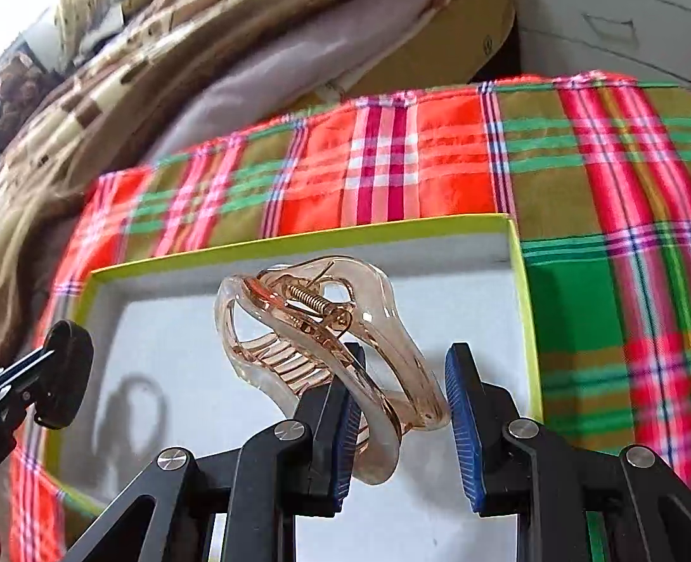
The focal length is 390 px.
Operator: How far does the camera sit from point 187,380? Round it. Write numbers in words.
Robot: twenty centimetres
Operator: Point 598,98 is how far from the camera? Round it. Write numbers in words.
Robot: nineteen centimetres
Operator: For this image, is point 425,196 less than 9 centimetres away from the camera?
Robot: nope
